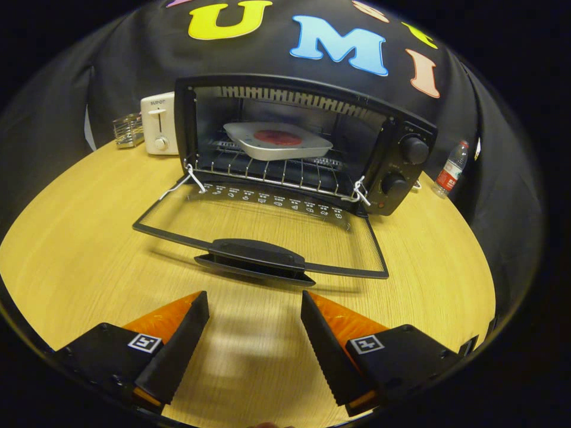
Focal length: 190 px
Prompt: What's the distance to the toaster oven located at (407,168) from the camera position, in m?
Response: 0.215 metres or so.

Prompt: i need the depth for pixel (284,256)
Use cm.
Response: Roughly 14.9 centimetres from the viewpoint.

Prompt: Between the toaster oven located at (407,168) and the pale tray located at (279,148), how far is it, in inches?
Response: I get 7.6 inches.

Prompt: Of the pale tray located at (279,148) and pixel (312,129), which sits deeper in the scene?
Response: Pixel (312,129) is deeper.

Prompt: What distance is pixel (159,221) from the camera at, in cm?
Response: I'd estimate 21.3 centimetres.

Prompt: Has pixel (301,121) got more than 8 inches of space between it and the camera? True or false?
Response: True.

